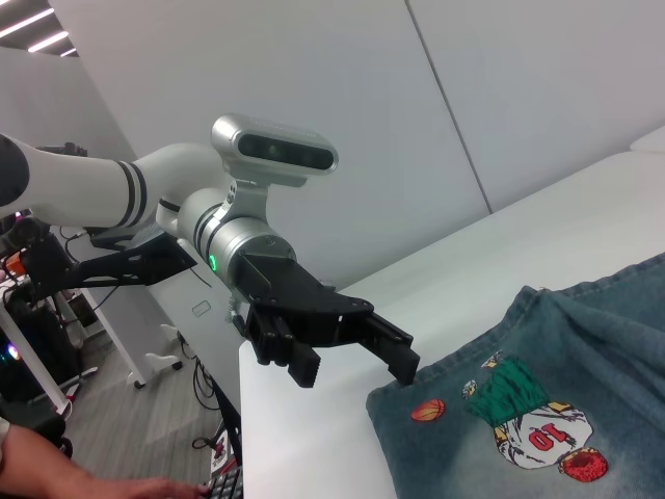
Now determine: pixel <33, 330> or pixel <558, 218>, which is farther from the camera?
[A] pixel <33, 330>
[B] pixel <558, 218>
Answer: [A] pixel <33, 330>
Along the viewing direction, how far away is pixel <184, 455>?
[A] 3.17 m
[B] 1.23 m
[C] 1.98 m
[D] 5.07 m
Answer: [C] 1.98 m
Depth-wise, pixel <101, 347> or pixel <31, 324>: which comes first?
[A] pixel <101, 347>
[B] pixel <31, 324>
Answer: [B] pixel <31, 324>
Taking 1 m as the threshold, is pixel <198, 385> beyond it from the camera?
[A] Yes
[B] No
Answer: [A] Yes
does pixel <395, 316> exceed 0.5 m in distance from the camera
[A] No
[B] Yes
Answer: [B] Yes
